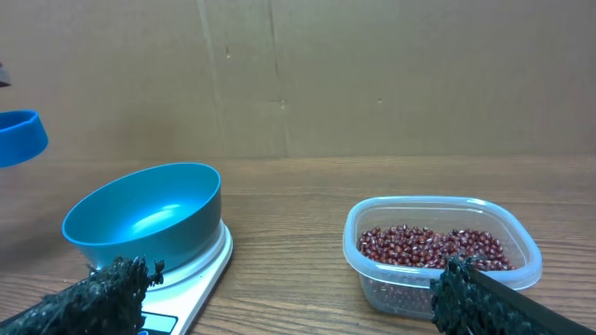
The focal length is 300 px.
the point at x=255, y=34 distance from lens - 0.570 m
the point at x=460, y=90 distance from lens - 0.530 m
the point at x=67, y=46 distance from lens - 0.665 m
